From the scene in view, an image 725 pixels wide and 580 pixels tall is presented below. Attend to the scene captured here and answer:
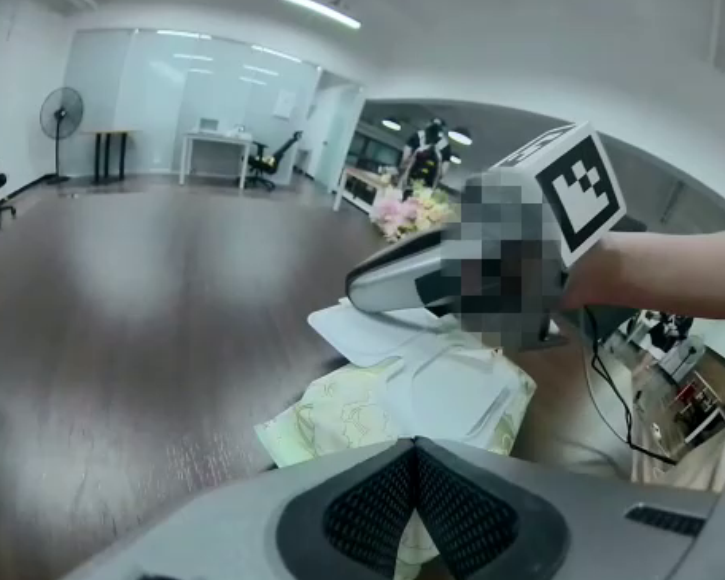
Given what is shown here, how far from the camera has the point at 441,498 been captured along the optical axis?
0.067m

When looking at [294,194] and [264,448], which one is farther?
[294,194]

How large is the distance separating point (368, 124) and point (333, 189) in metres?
1.644

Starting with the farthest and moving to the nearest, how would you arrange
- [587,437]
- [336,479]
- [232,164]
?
[232,164]
[587,437]
[336,479]

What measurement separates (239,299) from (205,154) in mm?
4805

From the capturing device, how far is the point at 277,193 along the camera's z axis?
3.944 metres

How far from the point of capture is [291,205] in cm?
58.4

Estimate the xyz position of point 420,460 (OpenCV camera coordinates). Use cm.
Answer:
(2.3, 7.2, 8.5)

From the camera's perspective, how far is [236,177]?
4.009 meters

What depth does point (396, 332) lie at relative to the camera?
0.547 feet

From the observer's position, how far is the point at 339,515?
0.052 m

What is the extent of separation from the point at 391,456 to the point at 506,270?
118mm

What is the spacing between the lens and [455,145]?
14.041ft

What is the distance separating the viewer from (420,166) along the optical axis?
199.4cm

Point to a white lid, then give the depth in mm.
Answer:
(353, 331), 163 mm

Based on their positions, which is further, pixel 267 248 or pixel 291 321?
pixel 267 248

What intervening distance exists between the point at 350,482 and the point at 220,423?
10.5cm

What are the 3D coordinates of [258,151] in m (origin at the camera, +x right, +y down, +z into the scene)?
(-1.760, -2.296, 3.734)
